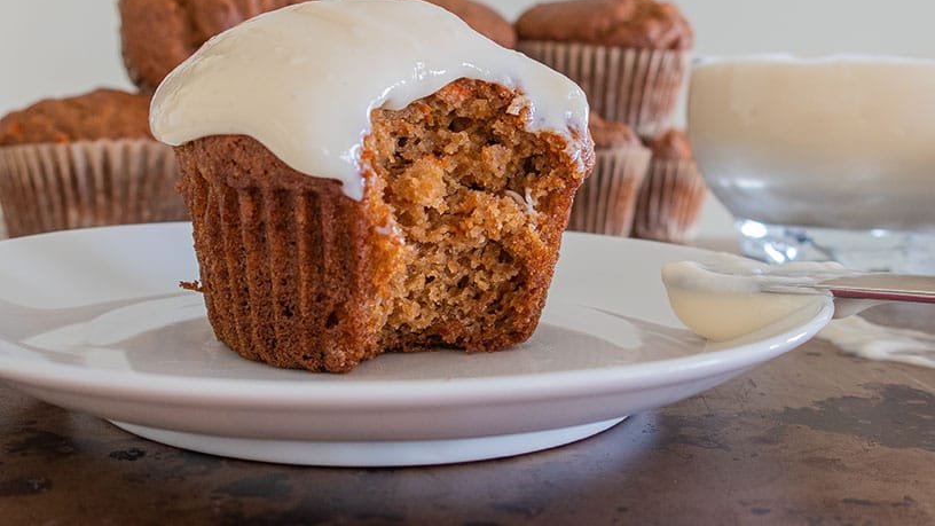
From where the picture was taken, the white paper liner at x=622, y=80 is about 54.7cm away.
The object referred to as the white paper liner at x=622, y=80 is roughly 6.4cm long.
